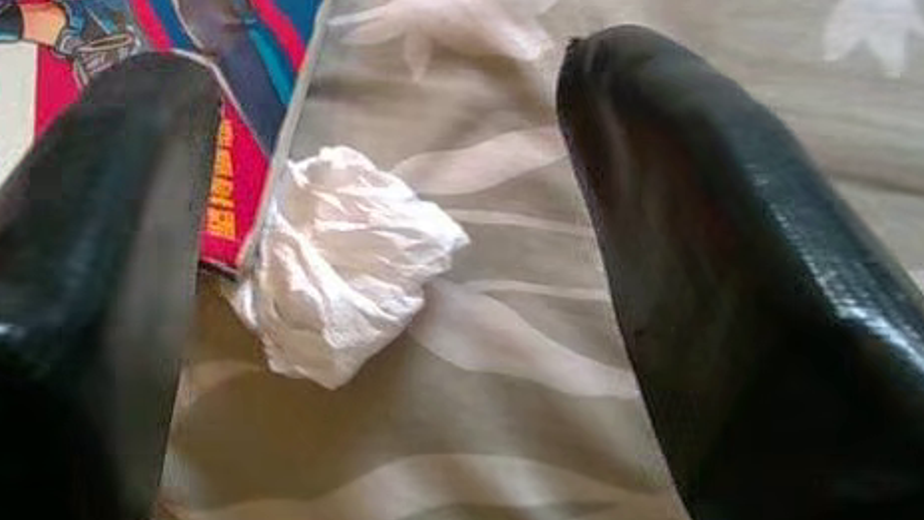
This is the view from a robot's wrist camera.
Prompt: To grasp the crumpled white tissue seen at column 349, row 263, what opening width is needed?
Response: 4.1 cm.

